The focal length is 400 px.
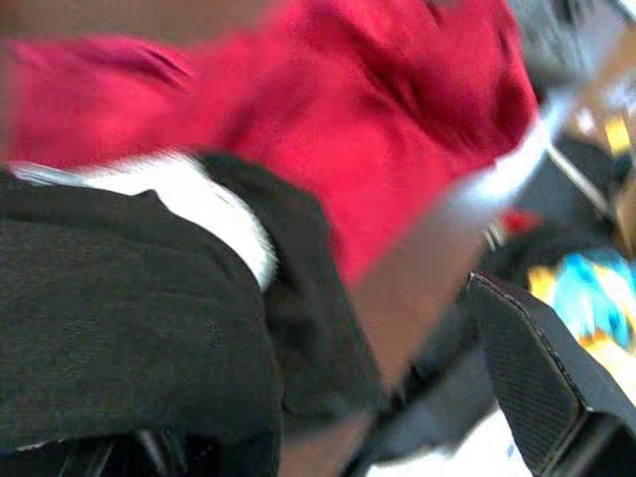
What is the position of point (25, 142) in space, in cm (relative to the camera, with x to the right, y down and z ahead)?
(-13.9, -4.3, 19.3)

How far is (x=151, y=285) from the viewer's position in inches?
2.94

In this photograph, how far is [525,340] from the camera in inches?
3.15

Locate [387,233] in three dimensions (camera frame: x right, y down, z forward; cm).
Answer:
(3.9, 0.0, 22.8)

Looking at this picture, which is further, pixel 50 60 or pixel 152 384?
pixel 50 60

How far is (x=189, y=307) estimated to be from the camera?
0.252 ft

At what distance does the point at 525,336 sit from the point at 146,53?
0.725 feet

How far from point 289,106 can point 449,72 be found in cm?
9.6

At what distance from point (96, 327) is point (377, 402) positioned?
0.167 m

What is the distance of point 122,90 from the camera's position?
211 millimetres

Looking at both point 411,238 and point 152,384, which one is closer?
point 152,384

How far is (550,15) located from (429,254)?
23.9cm

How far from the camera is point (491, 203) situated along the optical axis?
266 millimetres

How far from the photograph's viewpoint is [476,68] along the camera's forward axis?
0.234m

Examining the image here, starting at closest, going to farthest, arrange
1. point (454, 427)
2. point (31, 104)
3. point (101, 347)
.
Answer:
1. point (101, 347)
2. point (31, 104)
3. point (454, 427)

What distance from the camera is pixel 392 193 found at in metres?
0.234

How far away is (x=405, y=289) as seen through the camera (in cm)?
23.1

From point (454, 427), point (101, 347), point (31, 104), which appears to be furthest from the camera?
point (454, 427)

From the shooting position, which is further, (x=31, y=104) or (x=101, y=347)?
(x=31, y=104)

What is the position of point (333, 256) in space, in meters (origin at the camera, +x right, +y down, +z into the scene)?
(0.008, 0.012, 0.205)

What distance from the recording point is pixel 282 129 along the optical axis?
0.746 feet

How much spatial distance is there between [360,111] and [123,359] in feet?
0.697
